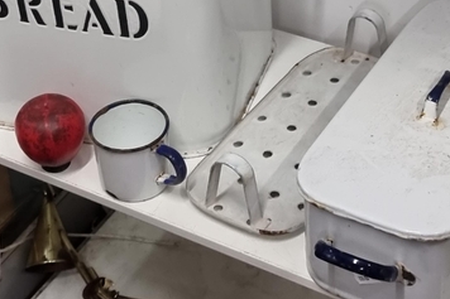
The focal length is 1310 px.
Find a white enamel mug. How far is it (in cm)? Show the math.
Position in the image: (134, 150)
Endpoints: (118, 101), (151, 197)
Span in the image = √((151 − 118)² + (197 − 101)²) = 102 px
Physical span ≈ 10.5 cm
Distance = focal length × physical span / span in the image = 1310 × 10.5 / 102 = 134.9 cm
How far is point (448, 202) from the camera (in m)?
1.174
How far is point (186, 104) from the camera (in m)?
1.358
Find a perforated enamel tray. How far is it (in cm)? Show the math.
Position in the image: (274, 146)
Endpoints: (221, 220), (353, 53)
Span in the image = √((353 − 221)² + (220 − 53)²) = 213 px
Physical span ≈ 22.8 cm
Distance = focal length × physical span / span in the image = 1310 × 22.8 / 213 = 140.2 cm
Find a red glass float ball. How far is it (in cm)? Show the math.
Position in the image: (51, 129)
Endpoints: (47, 93), (53, 167)
Span in the image = √((53 − 47)² + (167 − 93)²) = 74 px
Physical span ≈ 7.6 cm
Distance = focal length × physical span / span in the image = 1310 × 7.6 / 74 = 134.5 cm
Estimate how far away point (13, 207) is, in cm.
175.3
